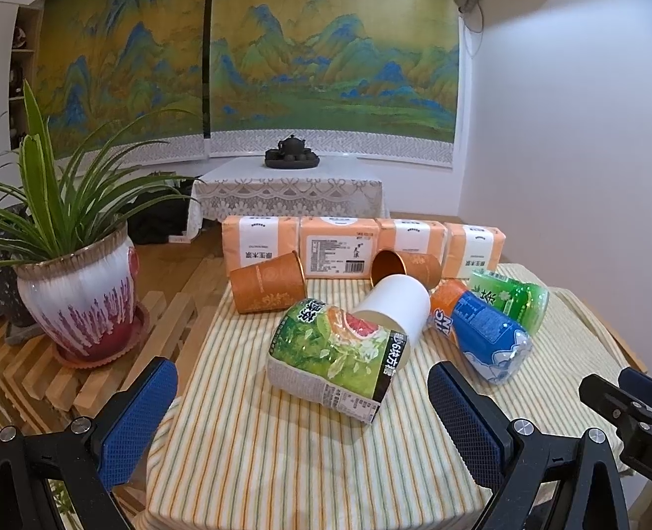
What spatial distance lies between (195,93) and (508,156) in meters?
1.755

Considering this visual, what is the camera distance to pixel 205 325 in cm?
38.6

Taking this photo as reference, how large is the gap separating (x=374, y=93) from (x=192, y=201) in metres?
1.199

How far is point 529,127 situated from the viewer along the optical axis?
1.084 meters

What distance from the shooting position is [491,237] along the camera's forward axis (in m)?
0.453

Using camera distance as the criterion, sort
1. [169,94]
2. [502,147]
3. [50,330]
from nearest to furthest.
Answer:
[50,330] < [502,147] < [169,94]

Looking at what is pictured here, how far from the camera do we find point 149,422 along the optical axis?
0.076 m

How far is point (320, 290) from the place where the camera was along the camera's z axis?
0.436 metres

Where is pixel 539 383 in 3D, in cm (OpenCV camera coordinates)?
(25.3, 13.6, 27.3)

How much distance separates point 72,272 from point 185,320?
0.200 m

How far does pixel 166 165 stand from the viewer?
1639 millimetres

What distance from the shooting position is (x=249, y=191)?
108.2cm

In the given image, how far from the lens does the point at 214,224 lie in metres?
1.117

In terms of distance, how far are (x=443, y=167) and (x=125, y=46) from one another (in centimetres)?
219.6

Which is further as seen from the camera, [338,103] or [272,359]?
[338,103]

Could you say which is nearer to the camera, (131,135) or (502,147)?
(502,147)

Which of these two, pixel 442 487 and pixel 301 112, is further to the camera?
pixel 301 112

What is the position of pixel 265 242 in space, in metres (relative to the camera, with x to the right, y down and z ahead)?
(-0.087, -0.032, 0.430)

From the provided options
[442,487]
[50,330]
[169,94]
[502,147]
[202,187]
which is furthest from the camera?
[169,94]

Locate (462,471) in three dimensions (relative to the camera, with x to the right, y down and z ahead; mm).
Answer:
(117, 169, 192)

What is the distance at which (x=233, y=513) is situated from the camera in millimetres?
154

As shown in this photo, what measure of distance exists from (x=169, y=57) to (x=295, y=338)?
1.924 m

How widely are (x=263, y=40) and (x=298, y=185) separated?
106.2 centimetres
